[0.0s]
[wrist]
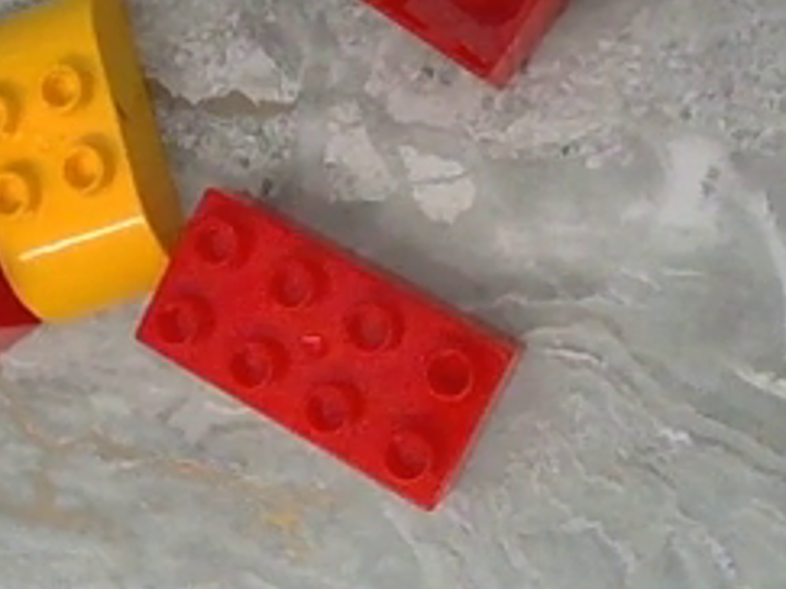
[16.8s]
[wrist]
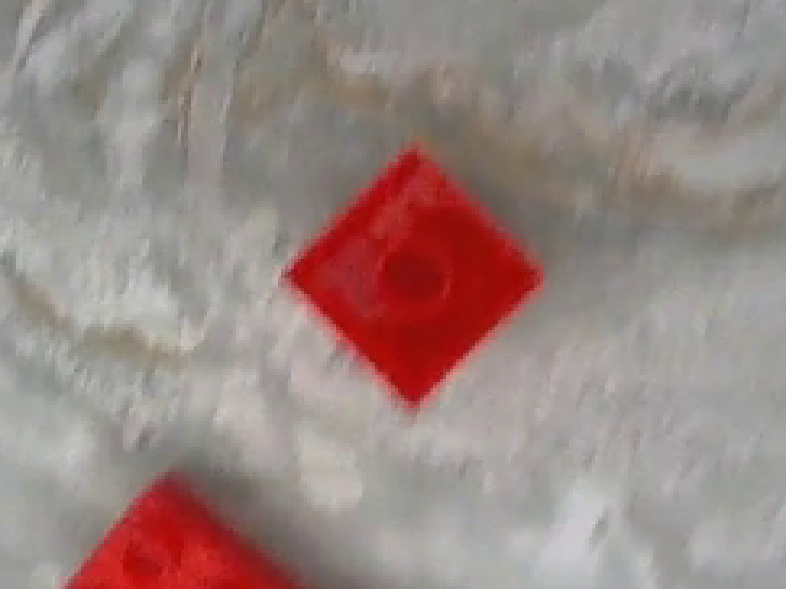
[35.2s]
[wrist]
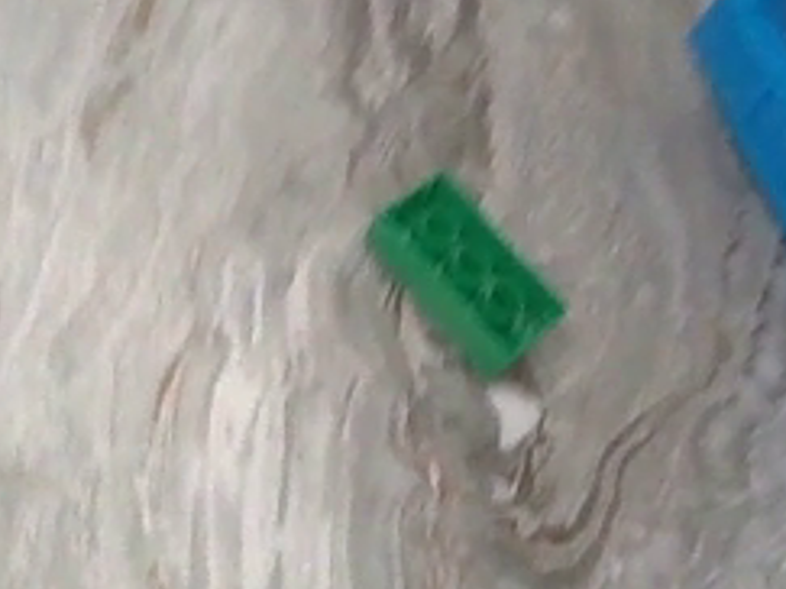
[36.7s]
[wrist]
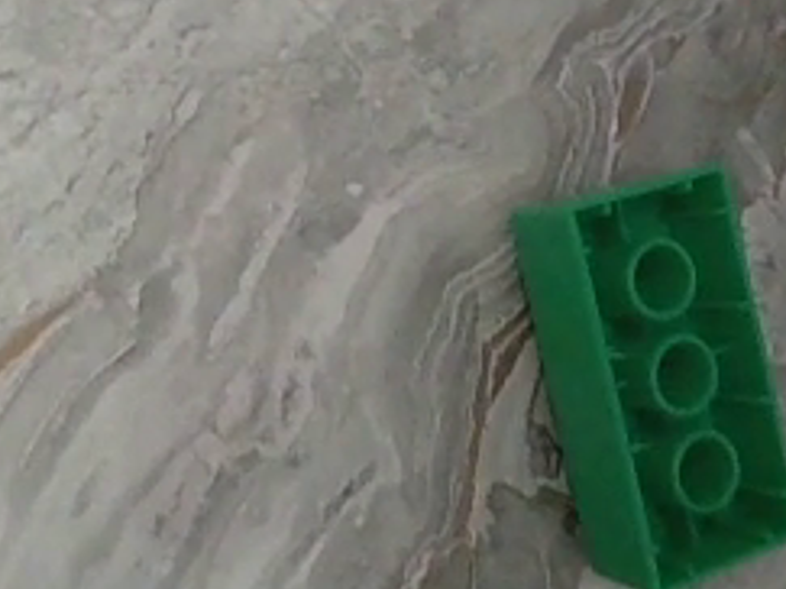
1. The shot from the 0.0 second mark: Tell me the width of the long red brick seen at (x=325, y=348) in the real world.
Just about 3.3 cm.
